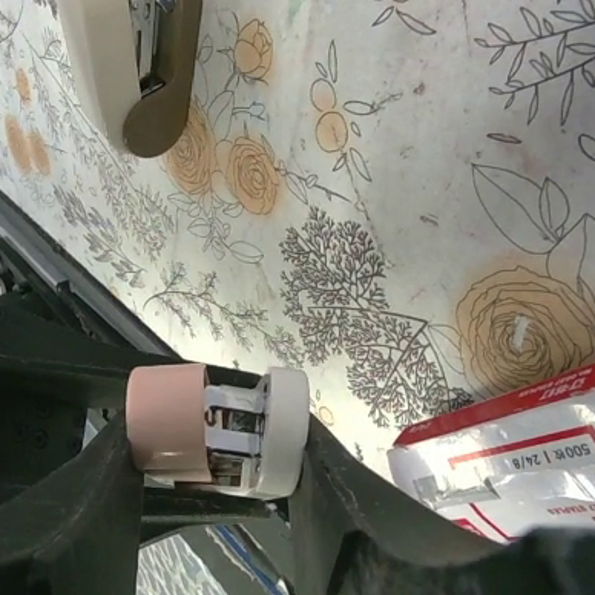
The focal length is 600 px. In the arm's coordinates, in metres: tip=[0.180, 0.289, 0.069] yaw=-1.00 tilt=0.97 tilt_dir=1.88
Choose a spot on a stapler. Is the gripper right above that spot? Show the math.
Stapler: pixel (129, 22)
Spot straight below the gripper: (394, 334)
Gap right in the image ≈ -0.098 m
Gap up in the image ≈ 0.073 m
Image right, in the arm's axes = (cos(yaw), sin(yaw)) = (cos(-1.00), sin(-1.00)) = (0.540, -0.841)
Image up, in the arm's axes = (-sin(yaw), cos(yaw)) = (0.841, 0.540)
Move = gap right · image right + gap up · image up = -0.098 · (0.540, -0.841) + 0.073 · (0.841, 0.540) = (0.008, 0.122) m
Goal = tip + move = (0.180, 0.289) + (0.008, 0.122) = (0.188, 0.411) m
Distance to move = √(0.008² + 0.122²) = 0.122 m
Lined up (within 0.02 m)? 0.122 ≥ 0.02, so no
